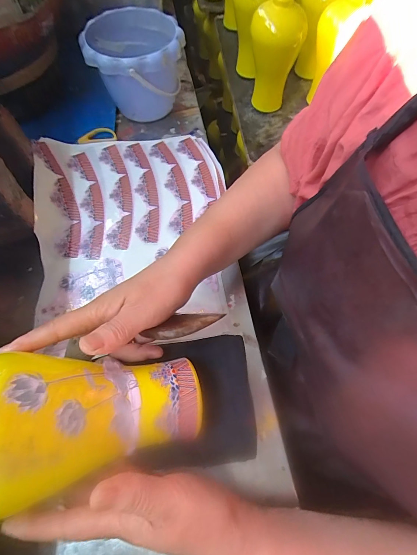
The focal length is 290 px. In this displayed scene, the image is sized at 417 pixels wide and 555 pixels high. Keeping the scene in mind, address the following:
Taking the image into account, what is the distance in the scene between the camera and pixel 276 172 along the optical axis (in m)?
0.334

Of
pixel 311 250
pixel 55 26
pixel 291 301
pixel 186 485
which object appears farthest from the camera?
pixel 55 26

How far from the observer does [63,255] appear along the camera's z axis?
42.4 cm

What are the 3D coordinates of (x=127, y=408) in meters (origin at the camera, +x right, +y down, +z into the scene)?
(-0.060, 0.098, 0.212)

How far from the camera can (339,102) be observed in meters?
0.223

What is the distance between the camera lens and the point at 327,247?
222 millimetres

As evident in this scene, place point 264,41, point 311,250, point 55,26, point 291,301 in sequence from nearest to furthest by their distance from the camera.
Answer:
point 311,250 → point 291,301 → point 55,26 → point 264,41

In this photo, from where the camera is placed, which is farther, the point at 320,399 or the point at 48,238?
the point at 48,238

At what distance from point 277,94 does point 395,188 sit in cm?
59.6

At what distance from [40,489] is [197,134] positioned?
21.56 inches

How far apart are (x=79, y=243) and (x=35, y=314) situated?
117 millimetres

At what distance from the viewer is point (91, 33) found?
50.9 cm

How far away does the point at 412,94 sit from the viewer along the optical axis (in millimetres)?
186

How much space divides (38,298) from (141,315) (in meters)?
0.226

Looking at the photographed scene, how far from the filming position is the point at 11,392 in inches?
7.02

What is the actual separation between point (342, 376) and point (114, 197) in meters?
0.412

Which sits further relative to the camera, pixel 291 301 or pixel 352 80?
pixel 291 301

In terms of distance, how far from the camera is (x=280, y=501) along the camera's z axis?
11.16 inches

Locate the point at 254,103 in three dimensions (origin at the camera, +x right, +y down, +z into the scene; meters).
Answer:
(0.109, -0.406, 0.710)

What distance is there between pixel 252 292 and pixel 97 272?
0.735ft

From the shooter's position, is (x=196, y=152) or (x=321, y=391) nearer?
(x=321, y=391)

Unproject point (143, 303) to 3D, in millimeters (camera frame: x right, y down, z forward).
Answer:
(-53, 22, 241)

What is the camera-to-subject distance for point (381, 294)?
0.597 feet
